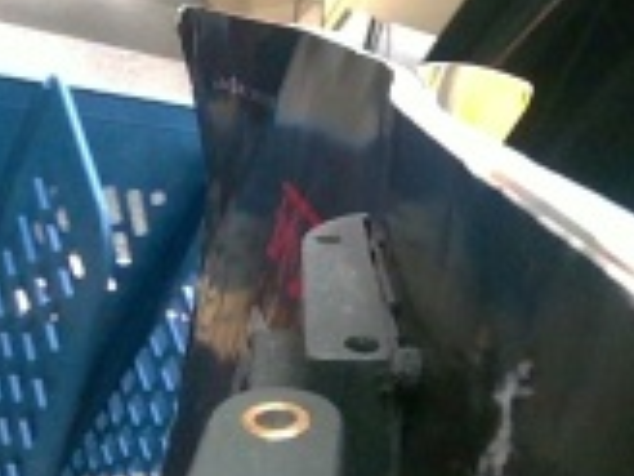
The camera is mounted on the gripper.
Q: Say the depth of the point at (110, 148). [m] Answer in a sentence.
A: I'd say 0.309 m.
Q: Quick check: how far is the point at (264, 423) from the point at (620, 59) in m? Answer in a sentence.
A: I'd say 1.797 m.
Q: What's the depth to the point at (56, 21) in m? Tell me briefly.
A: Approximately 1.874 m.
Q: Distance of the point at (90, 145) from the lens in m? Tell me briefly.
A: 0.303 m, roughly.
Q: How much depth separates the point at (264, 423) from the point at (90, 245) in m? Tell me briefly.
A: Approximately 0.165 m.
